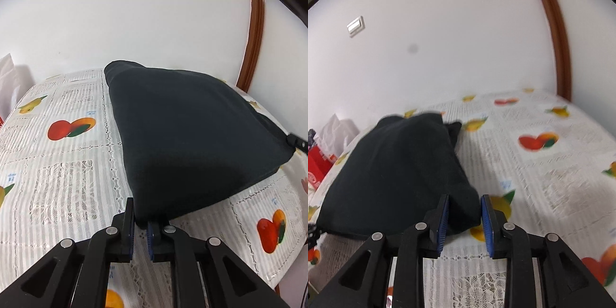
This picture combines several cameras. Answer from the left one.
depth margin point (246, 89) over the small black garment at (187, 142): 19.3 inches
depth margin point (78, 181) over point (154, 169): 1.7 inches
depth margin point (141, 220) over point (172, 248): 1.0 inches
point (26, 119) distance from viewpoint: 7.8 inches
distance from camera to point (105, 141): 7.2 inches
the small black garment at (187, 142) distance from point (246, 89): 29.9 inches
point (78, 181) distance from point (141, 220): 3.4 inches
